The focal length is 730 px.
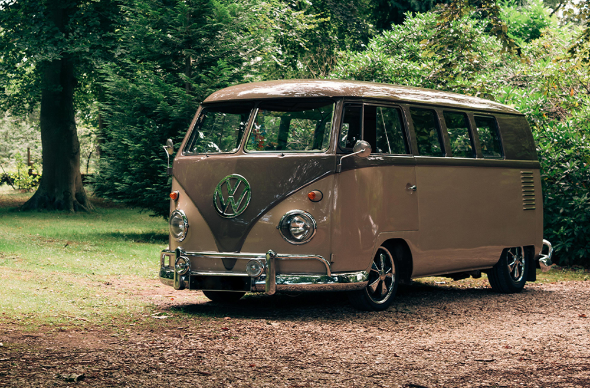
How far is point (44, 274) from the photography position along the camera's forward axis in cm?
1080

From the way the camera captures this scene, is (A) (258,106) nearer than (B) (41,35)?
Yes

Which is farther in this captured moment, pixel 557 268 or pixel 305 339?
pixel 557 268

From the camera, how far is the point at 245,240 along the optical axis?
764 cm

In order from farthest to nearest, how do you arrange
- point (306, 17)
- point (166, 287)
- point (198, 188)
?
point (306, 17), point (166, 287), point (198, 188)

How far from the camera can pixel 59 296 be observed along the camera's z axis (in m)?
8.95

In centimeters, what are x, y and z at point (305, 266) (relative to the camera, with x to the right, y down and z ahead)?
(11, 75, 746)

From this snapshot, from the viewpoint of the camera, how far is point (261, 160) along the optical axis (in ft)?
25.3

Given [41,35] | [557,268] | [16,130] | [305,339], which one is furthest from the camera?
[16,130]

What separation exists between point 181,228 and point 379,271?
88.2 inches

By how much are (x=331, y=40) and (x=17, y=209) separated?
14.4 meters

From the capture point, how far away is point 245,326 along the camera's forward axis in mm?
7117

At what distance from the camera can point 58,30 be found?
70.4 feet

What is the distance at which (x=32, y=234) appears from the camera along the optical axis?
16766 millimetres

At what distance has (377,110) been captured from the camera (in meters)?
8.05

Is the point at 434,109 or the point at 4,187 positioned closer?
the point at 434,109

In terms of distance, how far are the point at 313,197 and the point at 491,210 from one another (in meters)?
3.26

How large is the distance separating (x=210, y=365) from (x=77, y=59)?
19.1 m

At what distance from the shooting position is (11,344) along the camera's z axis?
20.0ft

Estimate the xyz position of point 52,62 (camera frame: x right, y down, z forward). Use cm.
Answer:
(-785, -424, 2358)

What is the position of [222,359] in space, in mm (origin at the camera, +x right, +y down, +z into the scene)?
(-573, 1302, 5738)

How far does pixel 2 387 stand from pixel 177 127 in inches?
465

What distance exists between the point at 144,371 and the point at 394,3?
79.2 ft
